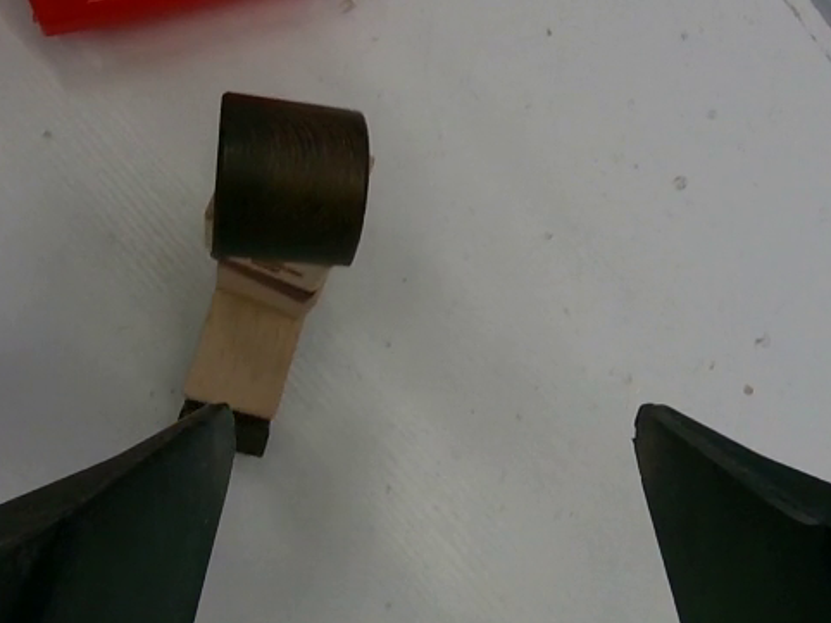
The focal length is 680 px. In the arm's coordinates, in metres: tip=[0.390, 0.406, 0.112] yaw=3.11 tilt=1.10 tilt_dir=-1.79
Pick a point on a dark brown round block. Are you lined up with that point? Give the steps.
Dark brown round block: pixel (292, 176)
Going straight down, the gripper lands at: (338, 422)
Gap right in the image: about -0.035 m
Gap up in the image: about 0.043 m
Image right, in the arm's axes = (cos(yaw), sin(yaw)) = (cos(3.11), sin(3.11)) = (-1.000, 0.032)
Image up, in the arm's axes = (-sin(yaw), cos(yaw)) = (-0.032, -1.000)
Move = gap right * image right + gap up * image up = -0.035 * (-1.000, 0.032) + 0.043 * (-0.032, -1.000) = (0.034, -0.044) m
Target = tip + move = (0.390, 0.406) + (0.034, -0.044) = (0.424, 0.362) m
Distance to move = sqrt(0.034^2 + (-0.044)^2) = 0.056 m
Lined up (within 0.02 m)? 0.056 >= 0.02, so no
